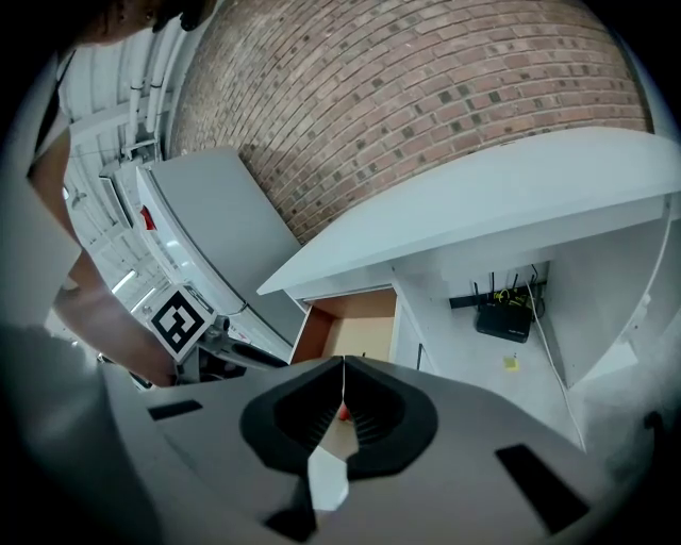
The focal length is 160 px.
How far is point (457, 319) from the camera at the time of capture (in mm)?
755

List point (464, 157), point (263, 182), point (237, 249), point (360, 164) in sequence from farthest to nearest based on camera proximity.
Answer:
1. point (263, 182)
2. point (237, 249)
3. point (360, 164)
4. point (464, 157)

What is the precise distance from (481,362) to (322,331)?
2.341 feet

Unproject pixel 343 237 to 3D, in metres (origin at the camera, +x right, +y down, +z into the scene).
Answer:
(0.002, -0.077, 0.332)

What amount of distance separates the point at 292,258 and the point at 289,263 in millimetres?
60

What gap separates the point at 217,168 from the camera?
0.645 meters

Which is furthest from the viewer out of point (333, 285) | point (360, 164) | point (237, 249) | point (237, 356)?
point (237, 249)

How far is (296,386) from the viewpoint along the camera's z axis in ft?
0.214

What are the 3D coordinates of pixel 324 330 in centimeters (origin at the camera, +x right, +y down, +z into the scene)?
(-5.9, 18.1, 50.2)

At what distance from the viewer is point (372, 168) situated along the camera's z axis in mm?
624

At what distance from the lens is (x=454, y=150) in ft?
1.454

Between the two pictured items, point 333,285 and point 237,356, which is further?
point 333,285

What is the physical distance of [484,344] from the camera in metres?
0.570

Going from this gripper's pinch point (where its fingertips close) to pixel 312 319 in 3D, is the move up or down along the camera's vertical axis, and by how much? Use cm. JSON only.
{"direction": "down", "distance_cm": 8.5}

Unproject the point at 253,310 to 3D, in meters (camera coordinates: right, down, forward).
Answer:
(-0.422, 0.170, 0.699)

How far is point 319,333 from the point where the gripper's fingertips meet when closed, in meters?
0.407

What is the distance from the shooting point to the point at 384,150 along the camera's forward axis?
55.5cm

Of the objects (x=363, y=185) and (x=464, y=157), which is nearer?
(x=464, y=157)

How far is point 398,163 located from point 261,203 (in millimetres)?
763

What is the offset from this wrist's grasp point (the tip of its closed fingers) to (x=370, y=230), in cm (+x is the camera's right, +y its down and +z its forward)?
(5.5, -12.8, 15.6)

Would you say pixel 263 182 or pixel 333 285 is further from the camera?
pixel 263 182

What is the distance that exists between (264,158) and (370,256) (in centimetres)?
102.4

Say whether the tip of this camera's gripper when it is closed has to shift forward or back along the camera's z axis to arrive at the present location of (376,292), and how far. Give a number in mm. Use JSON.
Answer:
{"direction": "forward", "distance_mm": 207}

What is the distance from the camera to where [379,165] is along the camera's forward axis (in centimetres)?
60.4

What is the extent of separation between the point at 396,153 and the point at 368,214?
39.4 cm

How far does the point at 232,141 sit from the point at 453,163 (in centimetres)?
126.5

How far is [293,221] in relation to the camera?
0.999 metres
